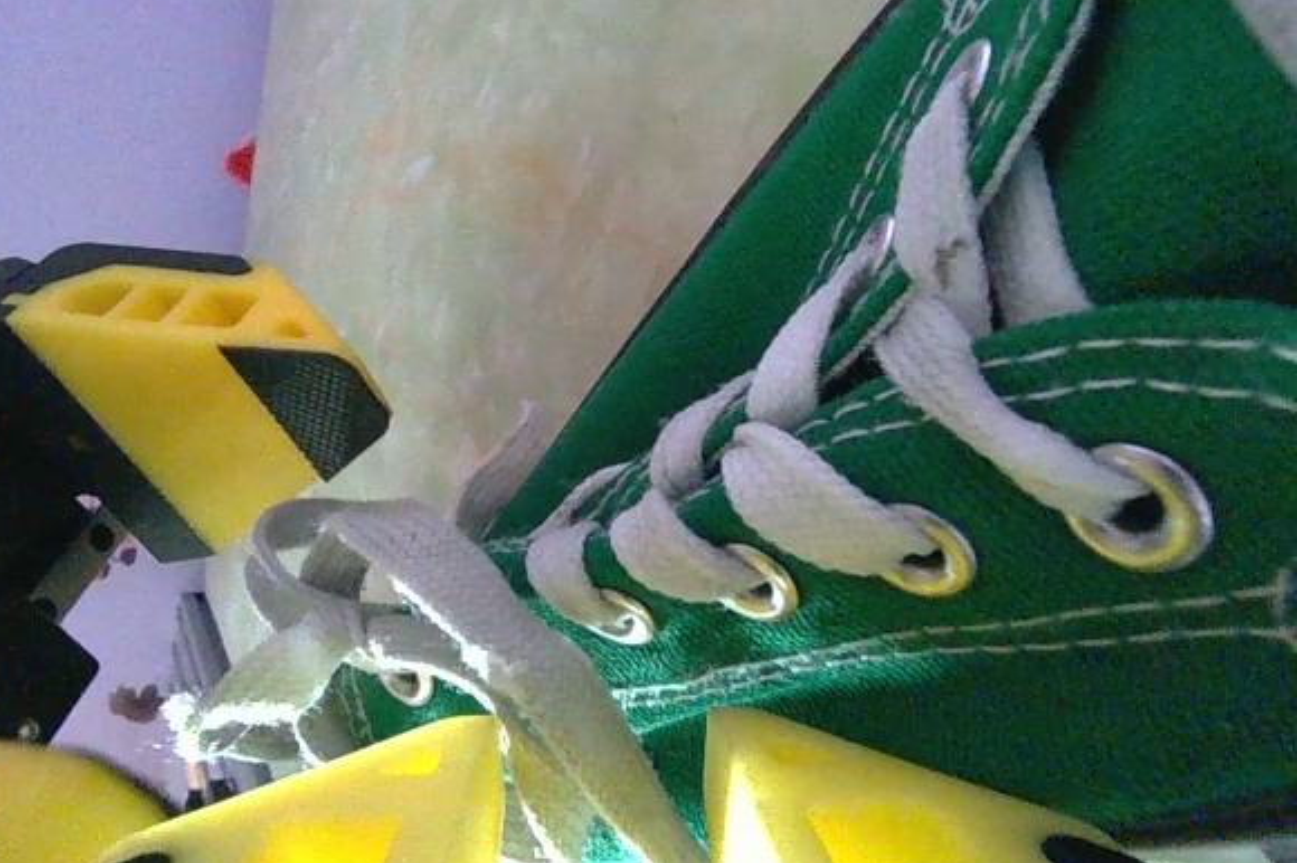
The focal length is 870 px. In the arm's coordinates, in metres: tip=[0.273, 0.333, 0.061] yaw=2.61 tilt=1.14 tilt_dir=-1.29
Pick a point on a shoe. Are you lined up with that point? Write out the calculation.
Shoe: pixel (955, 513)
Going straight down, the gripper lands at: (604, 754)
Gap right in the image ≈ 0.042 m
Gap up in the image ≈ 0.021 m
Image right, in the arm's axes = (cos(yaw), sin(yaw)) = (cos(2.61), sin(2.61)) = (-0.862, 0.507)
Image up, in the arm's axes = (-sin(yaw), cos(yaw)) = (-0.507, -0.862)
Move = gap right × image right + gap up × image up = 0.042 × (-0.862, 0.507) + 0.021 × (-0.507, -0.862) = (-0.047, 0.003) m
New position = tip + move = (0.273, 0.333) + (-0.047, 0.003) = (0.226, 0.336) m
Distance to move = √((-0.047)² + 0.003²) = 0.047 m
Lined up (within 0.02 m)? 0.047 ≥ 0.02, so no
